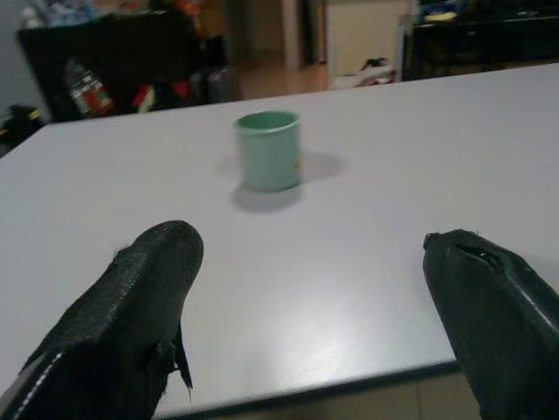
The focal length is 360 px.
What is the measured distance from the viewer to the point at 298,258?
0.970ft

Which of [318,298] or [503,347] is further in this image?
[318,298]

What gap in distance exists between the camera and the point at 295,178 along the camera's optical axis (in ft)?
1.294

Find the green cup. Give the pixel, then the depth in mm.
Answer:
[270, 149], 364 mm

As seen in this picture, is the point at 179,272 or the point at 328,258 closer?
the point at 179,272

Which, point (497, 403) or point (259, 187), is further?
point (259, 187)

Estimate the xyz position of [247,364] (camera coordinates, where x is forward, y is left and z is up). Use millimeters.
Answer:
(216, 21, -94)

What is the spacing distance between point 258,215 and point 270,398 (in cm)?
18.8

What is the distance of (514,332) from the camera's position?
0.065 m

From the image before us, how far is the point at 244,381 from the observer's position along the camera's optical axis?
0.678 ft

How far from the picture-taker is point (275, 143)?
363 millimetres

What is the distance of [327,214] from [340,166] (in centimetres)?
11.1

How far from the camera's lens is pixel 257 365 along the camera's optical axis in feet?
0.705

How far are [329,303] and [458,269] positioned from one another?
6.98 inches

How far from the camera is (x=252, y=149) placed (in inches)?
14.37

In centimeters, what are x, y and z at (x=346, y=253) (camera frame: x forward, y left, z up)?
(29.5, -5.3, -3.6)

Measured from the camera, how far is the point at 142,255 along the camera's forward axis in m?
0.075
